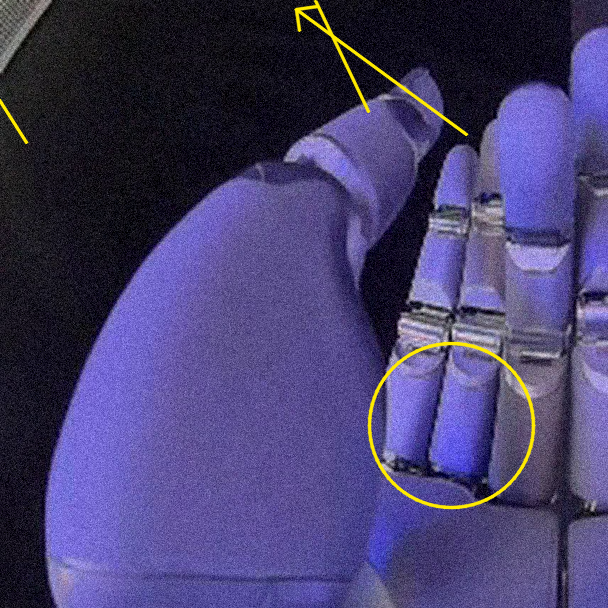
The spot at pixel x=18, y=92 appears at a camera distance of 38.0 inches.
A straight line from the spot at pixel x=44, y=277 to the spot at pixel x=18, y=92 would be 23.3 inches long.
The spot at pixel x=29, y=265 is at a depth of 31.8 inches.
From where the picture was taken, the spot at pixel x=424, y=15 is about 30.1 inches away.
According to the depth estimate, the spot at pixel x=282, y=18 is 32.6 inches from the camera.
